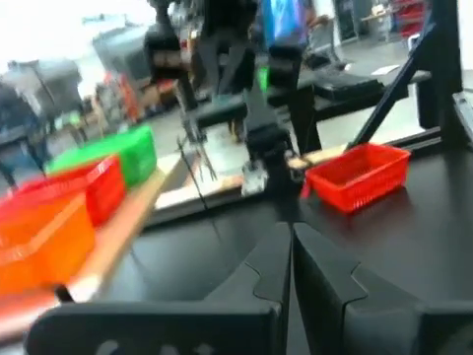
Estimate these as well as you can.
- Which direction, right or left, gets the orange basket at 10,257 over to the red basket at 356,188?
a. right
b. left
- a
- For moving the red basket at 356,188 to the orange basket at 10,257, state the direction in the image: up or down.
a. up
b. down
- b
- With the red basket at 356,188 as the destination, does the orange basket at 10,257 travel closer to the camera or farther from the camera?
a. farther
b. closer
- a
